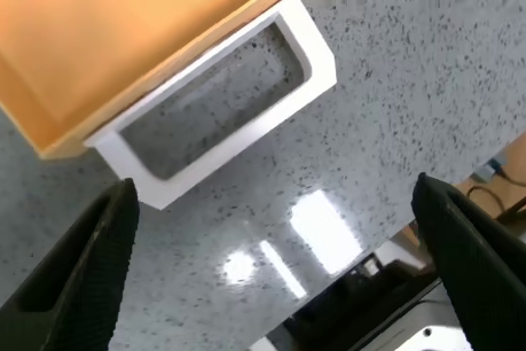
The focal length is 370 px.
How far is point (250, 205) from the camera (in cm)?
26.0
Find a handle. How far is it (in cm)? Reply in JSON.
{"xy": [238, 141], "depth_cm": 22.3}
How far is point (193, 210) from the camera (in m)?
0.26
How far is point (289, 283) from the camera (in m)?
0.27
